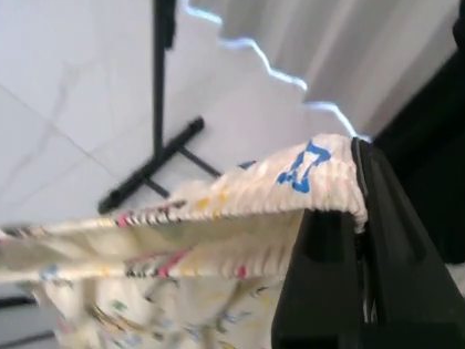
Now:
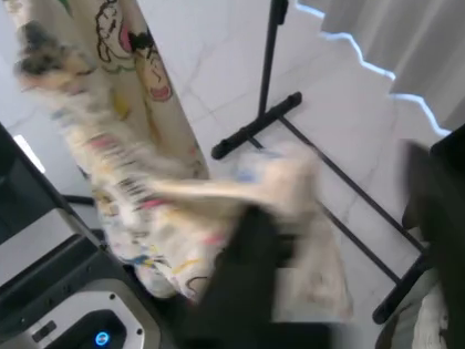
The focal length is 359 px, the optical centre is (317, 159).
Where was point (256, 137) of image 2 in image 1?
[154, 179]
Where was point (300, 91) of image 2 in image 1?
[201, 115]
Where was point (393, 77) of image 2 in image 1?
[304, 85]
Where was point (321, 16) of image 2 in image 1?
[218, 20]
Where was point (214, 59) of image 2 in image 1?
[84, 84]
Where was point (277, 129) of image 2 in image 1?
[180, 164]
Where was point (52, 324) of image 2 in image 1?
out of view
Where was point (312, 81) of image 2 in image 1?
[214, 99]
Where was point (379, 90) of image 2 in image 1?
[290, 101]
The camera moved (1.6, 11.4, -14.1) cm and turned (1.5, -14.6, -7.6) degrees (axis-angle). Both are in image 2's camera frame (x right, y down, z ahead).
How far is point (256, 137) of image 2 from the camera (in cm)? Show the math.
Match in image 1: (154, 179)
Lens distortion: small
With the camera's turn undone = (154, 179) rotated by (-1.5, 14.6, 7.6) degrees = (253, 172)
Disparity in y = 172 − 137 = 35 px
Pixels from centre = 172 − 159 = 13 px
Depth = (focal length × move down − pixels from centre × move ahead) ÷ disparity = (359 × 11.4 − 13 × (-14.1)) ÷ 35 = (4092.6 − (-183.3)) ÷ 35 = 4275.9 ÷ 35 = 122.2 cm
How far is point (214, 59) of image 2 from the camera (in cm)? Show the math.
Match in image 1: (84, 84)
Lens distortion: small
With the camera's turn undone = (84, 84) rotated by (-1.5, 14.6, 7.6) degrees = (208, 81)
Disparity in y = 81 − 59 = 22 px
Pixels from centre = 81 − 159 = -78 px
Depth = (focal length × move down − pixels from centre × move ahead) ÷ disparity = (359 × 11.4 − (-78) × (-14.1)) ÷ 22 = (4092.6 − 1099.8) ÷ 22 = 2992.8 ÷ 22 = 136.0 cm
